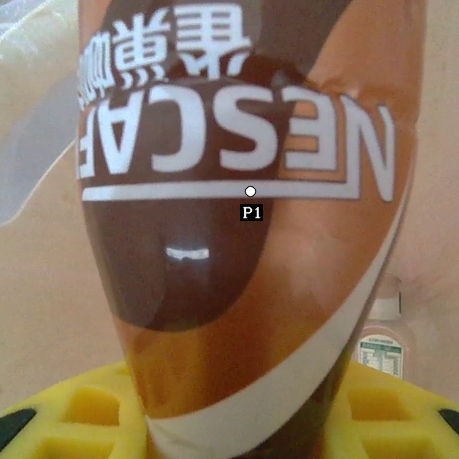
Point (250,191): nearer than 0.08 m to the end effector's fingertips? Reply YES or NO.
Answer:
YES
